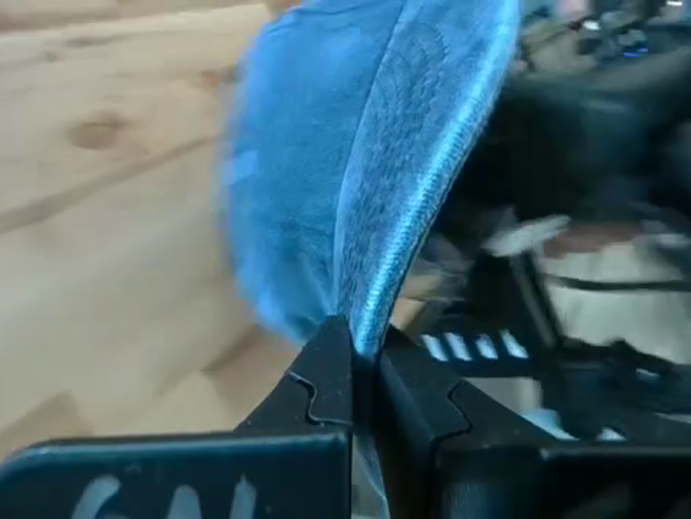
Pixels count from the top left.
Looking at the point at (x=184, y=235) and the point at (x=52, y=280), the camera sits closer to the point at (x=52, y=280).
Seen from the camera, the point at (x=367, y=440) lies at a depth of 4 inches.
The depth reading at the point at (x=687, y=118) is 8 inches.
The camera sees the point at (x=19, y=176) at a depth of 9 inches.
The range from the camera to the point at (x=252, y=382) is 13 inches.
